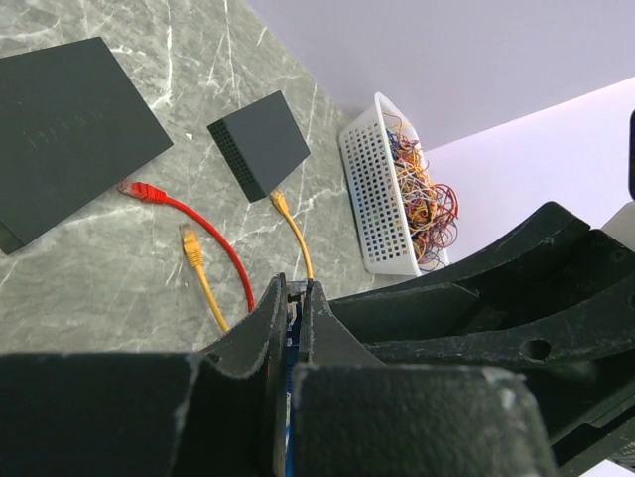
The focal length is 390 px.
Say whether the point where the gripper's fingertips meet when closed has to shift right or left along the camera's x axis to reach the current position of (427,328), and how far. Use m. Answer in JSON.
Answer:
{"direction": "right", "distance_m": 0.055}

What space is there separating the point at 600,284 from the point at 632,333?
3.8 centimetres

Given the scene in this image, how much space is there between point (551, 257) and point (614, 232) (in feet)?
0.092

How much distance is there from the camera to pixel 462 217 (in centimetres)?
87.3

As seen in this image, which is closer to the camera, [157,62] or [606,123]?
[157,62]

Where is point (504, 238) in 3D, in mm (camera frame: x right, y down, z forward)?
(82, -1, 169)

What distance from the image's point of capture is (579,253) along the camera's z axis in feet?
0.510

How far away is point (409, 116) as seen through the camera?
84.4 centimetres

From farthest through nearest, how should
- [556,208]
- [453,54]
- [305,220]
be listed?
[453,54]
[305,220]
[556,208]

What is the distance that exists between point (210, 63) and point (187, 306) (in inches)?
11.72

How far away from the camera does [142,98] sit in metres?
0.330

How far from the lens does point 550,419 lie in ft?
0.417

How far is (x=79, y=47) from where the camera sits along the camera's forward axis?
0.291 metres

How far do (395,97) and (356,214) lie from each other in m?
0.268

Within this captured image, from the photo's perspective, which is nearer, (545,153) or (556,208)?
(556,208)

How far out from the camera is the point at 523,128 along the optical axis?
0.854m

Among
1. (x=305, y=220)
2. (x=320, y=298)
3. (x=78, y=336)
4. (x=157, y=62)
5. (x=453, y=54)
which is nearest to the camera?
(x=320, y=298)

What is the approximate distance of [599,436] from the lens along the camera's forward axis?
0.420ft

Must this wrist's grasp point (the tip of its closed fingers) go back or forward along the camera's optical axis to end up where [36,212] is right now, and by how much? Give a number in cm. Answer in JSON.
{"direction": "forward", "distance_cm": 8.9}

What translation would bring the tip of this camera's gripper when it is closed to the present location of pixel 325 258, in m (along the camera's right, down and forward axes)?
(0.021, 0.009, 0.445)

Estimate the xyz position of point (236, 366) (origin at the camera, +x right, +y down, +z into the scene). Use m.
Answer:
(-0.014, 0.023, 0.071)

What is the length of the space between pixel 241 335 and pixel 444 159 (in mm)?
933

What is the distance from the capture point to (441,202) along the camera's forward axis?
0.825 meters

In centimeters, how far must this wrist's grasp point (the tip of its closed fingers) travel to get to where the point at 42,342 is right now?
20.1

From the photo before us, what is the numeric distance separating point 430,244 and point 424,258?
2.38 inches

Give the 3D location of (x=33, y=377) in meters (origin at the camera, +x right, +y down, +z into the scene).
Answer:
(-0.024, 0.012, 0.033)

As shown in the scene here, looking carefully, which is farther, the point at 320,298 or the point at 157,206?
the point at 157,206
